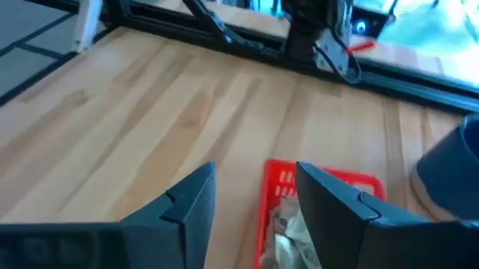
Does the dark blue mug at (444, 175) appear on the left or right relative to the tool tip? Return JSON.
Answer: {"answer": "right"}
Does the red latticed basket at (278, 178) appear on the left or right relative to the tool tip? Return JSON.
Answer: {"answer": "right"}
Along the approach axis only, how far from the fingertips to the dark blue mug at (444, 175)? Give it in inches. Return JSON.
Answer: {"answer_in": 5}
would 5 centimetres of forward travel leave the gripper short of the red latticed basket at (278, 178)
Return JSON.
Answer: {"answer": true}
